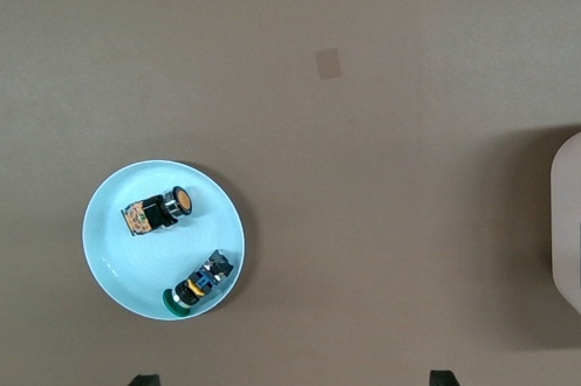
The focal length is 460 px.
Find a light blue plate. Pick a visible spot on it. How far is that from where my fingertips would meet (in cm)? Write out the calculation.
Where the fingertips would meet: at (298, 381), depth ≈ 16.4 cm
Light blue plate: at (134, 268), depth ≈ 53.4 cm
Forward = object depth - fingertip depth = 53.4 - 16.4 = 37.0 cm
Right of the fingertips ≈ -21.7 cm
Down from the fingertips ≈ 0.7 cm
Straight-line distance = √(forward² + right² + down²) = √(37.0² + (-21.7)² + 0.7²) = 42.9 cm
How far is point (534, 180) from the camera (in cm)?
49.6
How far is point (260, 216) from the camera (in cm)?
51.9
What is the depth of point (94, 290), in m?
0.545
